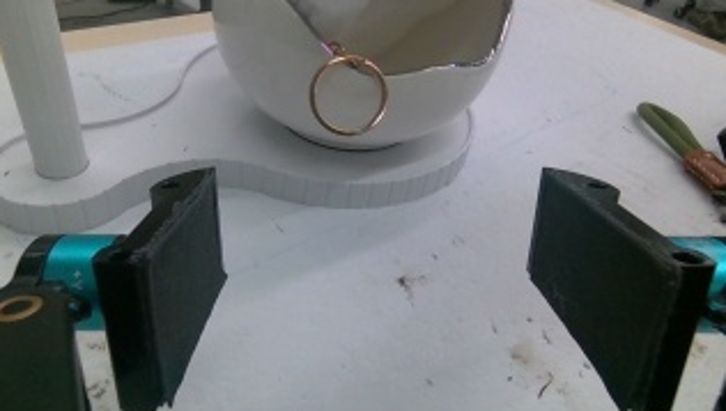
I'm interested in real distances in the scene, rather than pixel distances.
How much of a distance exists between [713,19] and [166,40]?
10.508 feet

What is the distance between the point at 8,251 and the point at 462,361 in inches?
6.92

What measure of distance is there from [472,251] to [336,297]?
0.070m

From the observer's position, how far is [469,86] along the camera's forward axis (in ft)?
0.706

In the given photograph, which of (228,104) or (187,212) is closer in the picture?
(187,212)

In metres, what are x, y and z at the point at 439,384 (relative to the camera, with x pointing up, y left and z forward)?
(-0.062, -0.026, 0.175)

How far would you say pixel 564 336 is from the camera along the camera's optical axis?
0.202 metres

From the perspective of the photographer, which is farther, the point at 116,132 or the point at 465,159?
the point at 465,159

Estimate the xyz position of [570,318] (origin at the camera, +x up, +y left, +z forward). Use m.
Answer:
(-0.022, -0.040, 0.100)

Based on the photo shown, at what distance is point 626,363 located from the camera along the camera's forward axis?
83 millimetres

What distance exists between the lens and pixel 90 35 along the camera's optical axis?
1.076 ft

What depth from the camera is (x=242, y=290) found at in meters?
0.189

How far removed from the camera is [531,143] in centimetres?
31.2

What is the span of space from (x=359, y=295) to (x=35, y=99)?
0.143m

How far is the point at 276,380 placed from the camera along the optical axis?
16.5 centimetres

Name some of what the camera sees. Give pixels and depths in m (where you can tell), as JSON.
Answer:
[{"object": "white upright post", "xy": [24, 49], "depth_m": 0.164}, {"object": "white egg-shaped bowl", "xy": [272, 49], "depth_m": 0.194}, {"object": "gold ring", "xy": [348, 95]}]

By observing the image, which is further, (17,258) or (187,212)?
(17,258)

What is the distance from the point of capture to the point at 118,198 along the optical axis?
0.204 metres
